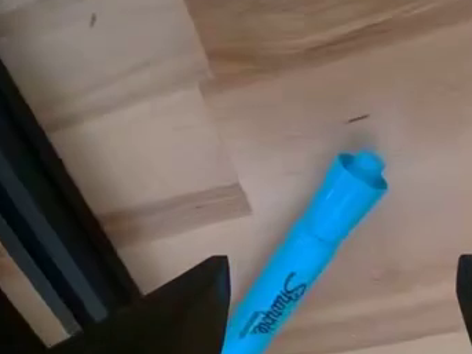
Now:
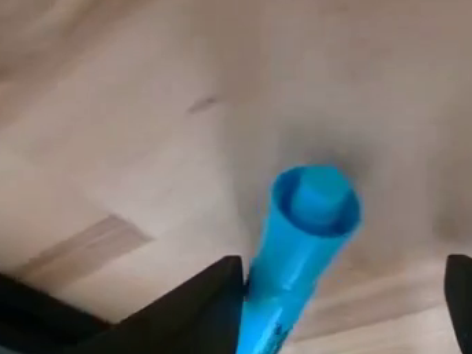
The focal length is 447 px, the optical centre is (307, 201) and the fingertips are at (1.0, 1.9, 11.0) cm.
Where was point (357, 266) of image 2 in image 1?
[382, 278]
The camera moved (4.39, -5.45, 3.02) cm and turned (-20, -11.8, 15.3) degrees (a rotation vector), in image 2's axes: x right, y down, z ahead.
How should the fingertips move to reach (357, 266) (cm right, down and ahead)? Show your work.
Same point in image 1: (382, 278)
Lens distortion: small
With the camera's turn undone = (382, 278) rotated by (20, 11.8, -15.3) degrees = (480, 84)
Parallax in y = 84 - 266 = -182 px
Pixels from centre = 84 - 201 = -117 px
Depth = (focal length * move down - pixels from centre * move ahead) / parallax = (447 * (-5.45) - (-117) * 3.02) / (-182) = (-2436.15 - (-353.34)) / (-182) = -2082.81 / (-182) = 11.4 cm
Right of the camera = (x - centre x) * depth / focal length = (357 - 307) * 11.4 / 447 = 1.3 cm
Down from the camera = (y - centre y) * depth / focal length = (266 - 201) * 11.4 / 447 = 1.7 cm
From the fingertips = (right, down, depth) - fingertips = (1.3, 1.7, 11.4) - (1.0, 1.9, 11.0) = (0.3, -0.2, 0.4) cm
Would the fingertips close on that exact spot? maybe
